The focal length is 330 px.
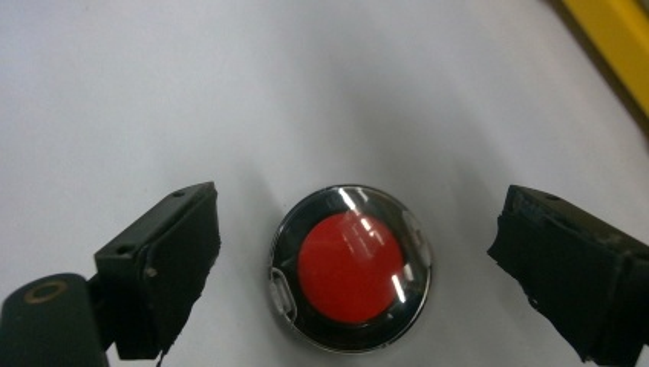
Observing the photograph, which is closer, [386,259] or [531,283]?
[531,283]

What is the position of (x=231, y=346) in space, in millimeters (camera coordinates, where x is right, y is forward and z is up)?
(-34, 123, -61)

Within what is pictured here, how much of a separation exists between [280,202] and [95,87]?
90mm

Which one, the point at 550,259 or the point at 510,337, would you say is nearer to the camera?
the point at 550,259

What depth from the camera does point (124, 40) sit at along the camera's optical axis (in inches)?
5.57

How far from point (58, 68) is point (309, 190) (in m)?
0.115

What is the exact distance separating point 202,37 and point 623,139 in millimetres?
202

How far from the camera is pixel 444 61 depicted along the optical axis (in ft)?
0.513

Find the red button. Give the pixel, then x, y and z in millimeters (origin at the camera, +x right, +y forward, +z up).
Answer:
[351,266], at (10, 126, -32)

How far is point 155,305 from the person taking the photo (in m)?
0.064

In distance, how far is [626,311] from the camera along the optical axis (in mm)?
60

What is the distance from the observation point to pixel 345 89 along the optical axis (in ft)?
0.486

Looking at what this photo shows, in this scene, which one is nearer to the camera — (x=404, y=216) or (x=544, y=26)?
(x=404, y=216)

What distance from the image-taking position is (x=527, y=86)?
0.158m

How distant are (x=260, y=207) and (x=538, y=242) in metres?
0.094

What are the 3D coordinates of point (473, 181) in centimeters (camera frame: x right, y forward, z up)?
(6.6, 14.6, 0.1)

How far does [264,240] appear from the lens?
0.132m

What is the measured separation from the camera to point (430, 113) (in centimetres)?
15.0
